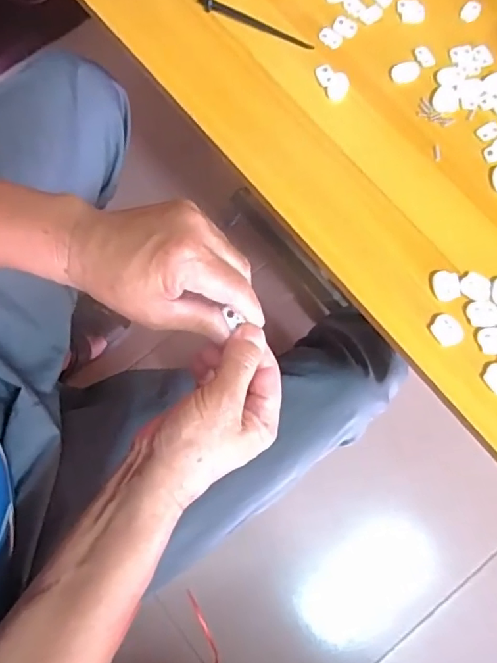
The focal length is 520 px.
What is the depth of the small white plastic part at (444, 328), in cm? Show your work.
Endpoints: (433, 316), (459, 343)
Real span ~ 2.8 cm
Span in pixels = sqrt((459 - 433)**2 + (343 - 316)**2) = 37 px
Depth = focal length * real span / span in pixels = 520 * 2.8 / 37 = 39.4 cm
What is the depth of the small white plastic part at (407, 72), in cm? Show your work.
Endpoints: (389, 72), (420, 72)
Real span ~ 2.6 cm
Span in pixels = 420 - 389 = 31 px
Depth = focal length * real span / span in pixels = 520 * 2.6 / 31 = 43.6 cm
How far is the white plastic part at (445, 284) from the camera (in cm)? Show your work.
Endpoints: (445, 270), (445, 302)
Real span ~ 2.4 cm
Span in pixels = 302 - 270 = 32 px
Depth = focal length * real span / span in pixels = 520 * 2.4 / 32 = 39.0 cm
